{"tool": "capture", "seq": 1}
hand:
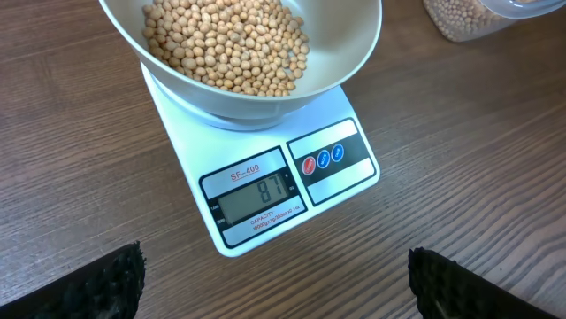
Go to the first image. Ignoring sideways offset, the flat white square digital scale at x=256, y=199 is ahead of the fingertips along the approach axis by 10.9 centimeters.
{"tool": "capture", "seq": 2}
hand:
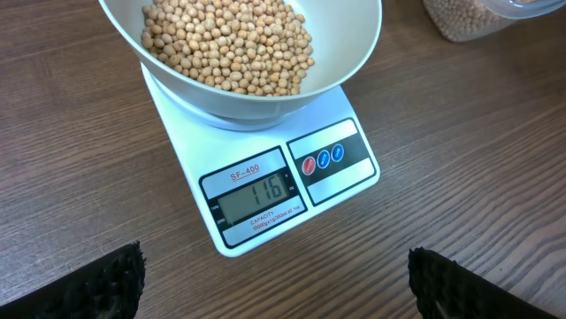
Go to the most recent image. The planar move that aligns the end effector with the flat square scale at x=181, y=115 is 7.5 centimeters left and 0.8 centimeters up.
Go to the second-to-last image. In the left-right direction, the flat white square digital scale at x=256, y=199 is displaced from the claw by 1.9 centimeters left.
